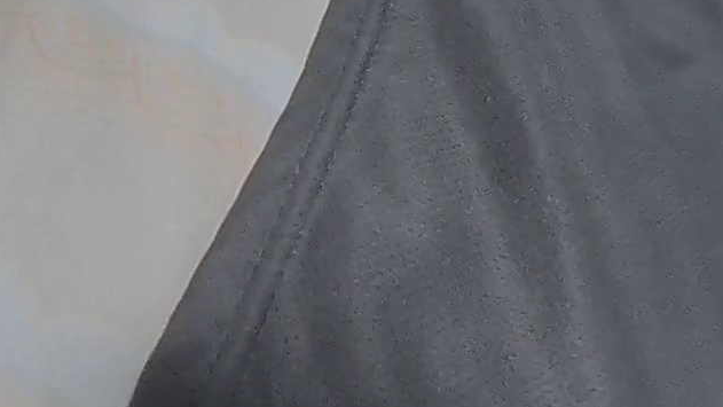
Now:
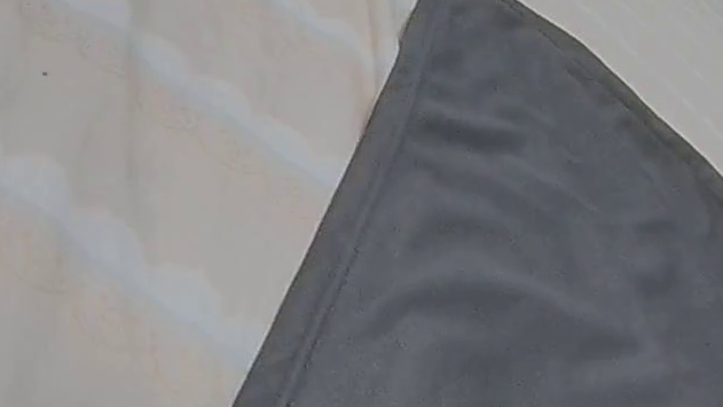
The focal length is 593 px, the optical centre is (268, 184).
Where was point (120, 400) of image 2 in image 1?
[88, 131]
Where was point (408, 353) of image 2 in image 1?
[474, 89]
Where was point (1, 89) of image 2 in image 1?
out of view
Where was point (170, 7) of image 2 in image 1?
out of view
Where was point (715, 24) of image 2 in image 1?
out of view
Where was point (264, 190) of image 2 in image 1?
out of view
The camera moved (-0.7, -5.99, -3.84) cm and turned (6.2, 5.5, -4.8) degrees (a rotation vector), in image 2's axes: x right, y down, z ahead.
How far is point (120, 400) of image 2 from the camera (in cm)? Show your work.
In image 1: (88, 131)
Lens distortion: too large to triangulate
Depth: about 15.2 cm
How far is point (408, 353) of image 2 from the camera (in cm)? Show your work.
In image 1: (474, 89)
Lens distortion: too large to triangulate
Depth: about 18.9 cm
